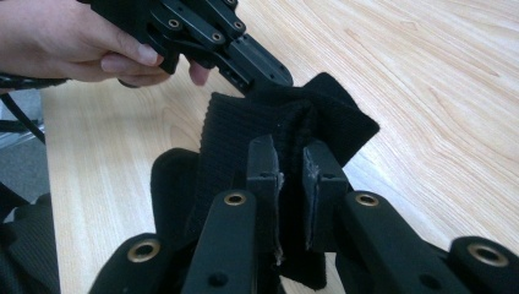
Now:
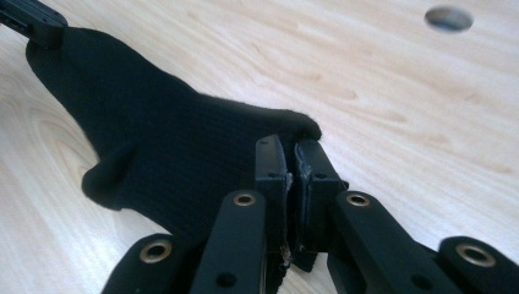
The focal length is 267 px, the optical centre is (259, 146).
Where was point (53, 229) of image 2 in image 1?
hidden
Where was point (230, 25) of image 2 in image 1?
[400, 55]
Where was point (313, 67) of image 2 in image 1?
out of view
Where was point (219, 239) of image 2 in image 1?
on the gripper
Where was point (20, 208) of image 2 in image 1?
[139, 227]
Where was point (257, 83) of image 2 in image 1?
[436, 150]
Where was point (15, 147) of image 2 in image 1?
[143, 148]
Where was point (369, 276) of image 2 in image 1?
on the gripper
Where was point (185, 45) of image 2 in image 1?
[339, 71]
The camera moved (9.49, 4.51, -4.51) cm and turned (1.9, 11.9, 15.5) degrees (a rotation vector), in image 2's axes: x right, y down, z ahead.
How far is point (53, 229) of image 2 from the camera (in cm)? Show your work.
Same point in image 1: hidden, so can't triangulate
Depth by eye ≈ 21.9 cm
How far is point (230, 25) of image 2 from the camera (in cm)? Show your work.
Same point in image 1: (400, 55)
Lens distortion: small
With the camera's turn undone = (400, 55) rotated by (-1.9, -11.9, -15.5) degrees = (310, 46)
Shift in x = 310 − 230 = 80 px
Pixels from centre = 310 − 259 = 51 px
Depth = (focal length × move right − pixels from centre × move ahead) ÷ shift = (267 × 9.49 − 51 × (-4.51)) ÷ 80 = (2533.83 − (-230.01)) ÷ 80 = 2763.84 ÷ 80 = 34.5 cm
